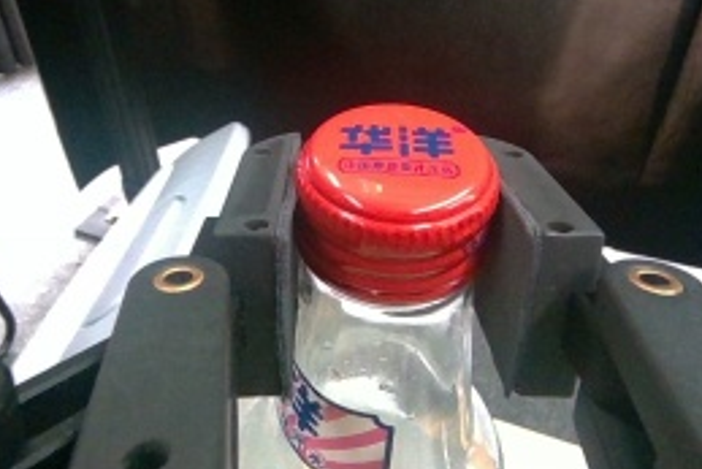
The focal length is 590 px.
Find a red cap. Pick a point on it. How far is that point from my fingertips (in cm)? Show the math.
Where the fingertips would meet: at (378, 204), depth: about 11.4 cm
Red cap: at (397, 177), depth: about 8.8 cm
Forward = object depth - fingertip depth = 8.8 - 11.4 = -2.6 cm
Right of the fingertips: about 0.1 cm
Down from the fingertips: about -0.6 cm
Straight-line distance = sqrt(forward^2 + right^2 + down^2) = sqrt((-2.6)^2 + 0.1^2 + (-0.6)^2) = 2.7 cm
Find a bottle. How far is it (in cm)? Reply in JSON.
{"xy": [378, 424], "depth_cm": 9.4}
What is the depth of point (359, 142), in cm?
9.7
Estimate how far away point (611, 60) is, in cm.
107.0
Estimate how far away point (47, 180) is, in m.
1.789
